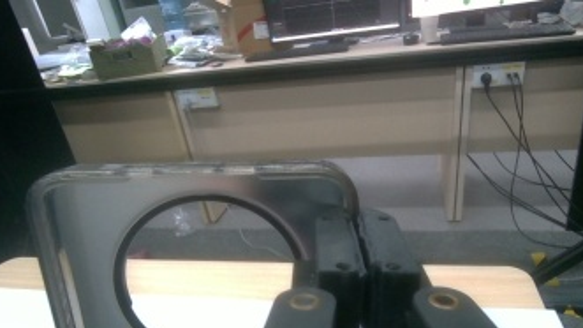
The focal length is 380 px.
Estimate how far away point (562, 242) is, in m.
1.52
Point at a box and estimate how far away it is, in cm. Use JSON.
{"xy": [136, 59], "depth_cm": 161.7}
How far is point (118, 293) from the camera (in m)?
0.14
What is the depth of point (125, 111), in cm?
172.5
